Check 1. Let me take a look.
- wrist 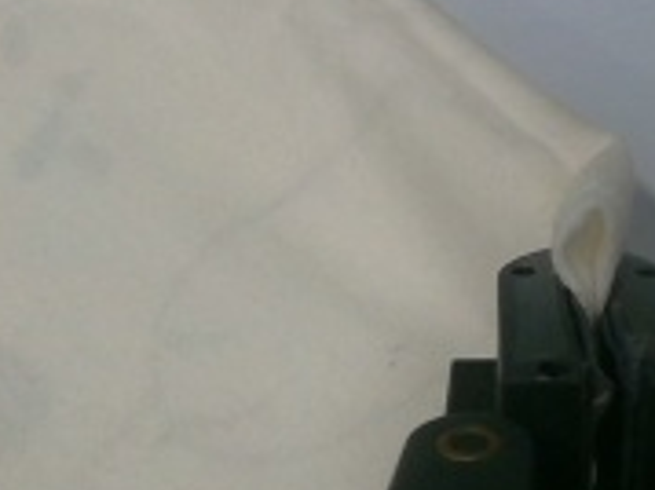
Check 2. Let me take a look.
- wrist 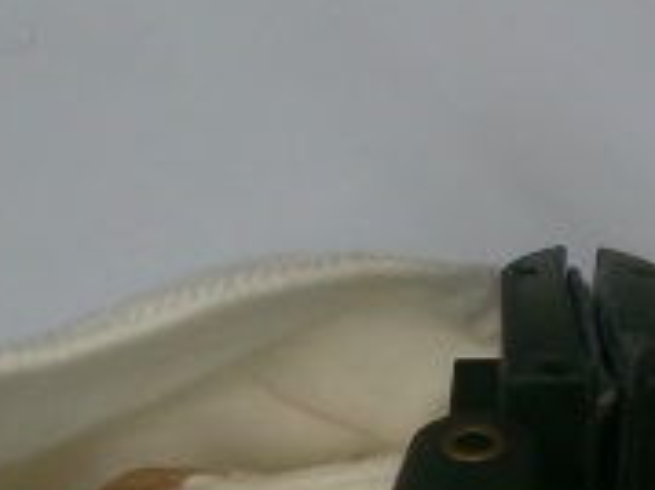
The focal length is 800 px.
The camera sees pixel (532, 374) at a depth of 0.076 metres.
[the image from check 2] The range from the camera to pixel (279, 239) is 0.247 metres.
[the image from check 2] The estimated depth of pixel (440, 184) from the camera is 0.247 metres.
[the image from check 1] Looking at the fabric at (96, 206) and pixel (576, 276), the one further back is the fabric at (96, 206).
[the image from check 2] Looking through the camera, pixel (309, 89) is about 0.280 metres away.
